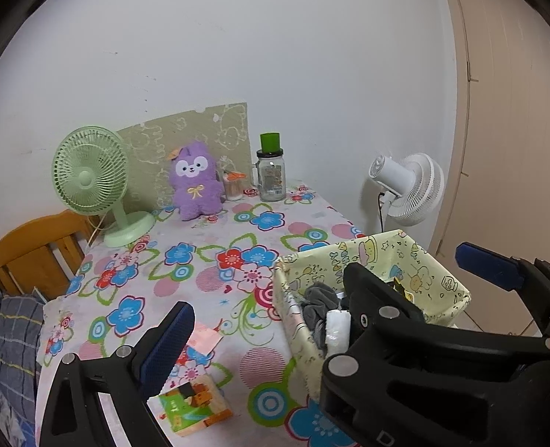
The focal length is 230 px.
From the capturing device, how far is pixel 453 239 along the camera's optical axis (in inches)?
38.75

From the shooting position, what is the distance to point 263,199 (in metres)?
0.629

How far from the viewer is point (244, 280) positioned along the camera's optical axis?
1.215 feet

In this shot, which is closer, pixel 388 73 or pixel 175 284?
pixel 175 284

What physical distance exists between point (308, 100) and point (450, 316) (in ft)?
2.306

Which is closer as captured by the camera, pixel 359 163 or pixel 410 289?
pixel 410 289

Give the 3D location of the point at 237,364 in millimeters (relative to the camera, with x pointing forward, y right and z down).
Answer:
(239, -49, 172)

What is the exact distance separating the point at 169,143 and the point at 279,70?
39.9 cm

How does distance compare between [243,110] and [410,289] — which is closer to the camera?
[410,289]

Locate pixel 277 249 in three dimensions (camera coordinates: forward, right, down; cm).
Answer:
(44.1, 0.6, 5.0)

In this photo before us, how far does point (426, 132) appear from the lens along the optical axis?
2.729 ft

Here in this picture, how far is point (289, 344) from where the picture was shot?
0.857 feet

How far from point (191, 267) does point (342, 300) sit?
288mm

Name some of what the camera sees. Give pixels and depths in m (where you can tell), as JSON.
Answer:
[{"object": "toothpick holder", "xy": [233, 186], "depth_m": 0.637}, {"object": "white fan", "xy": [408, 188], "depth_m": 0.693}, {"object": "tissue pack", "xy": [195, 405], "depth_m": 0.168}, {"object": "purple plush toy", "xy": [195, 180], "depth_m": 0.562}, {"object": "wooden chair", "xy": [31, 254]}, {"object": "green desk fan", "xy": [92, 180], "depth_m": 0.369}]

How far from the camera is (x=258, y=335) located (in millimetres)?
275

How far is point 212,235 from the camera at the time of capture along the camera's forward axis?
503mm

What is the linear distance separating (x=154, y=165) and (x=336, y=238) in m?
0.562

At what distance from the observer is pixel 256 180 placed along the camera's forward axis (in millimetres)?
738
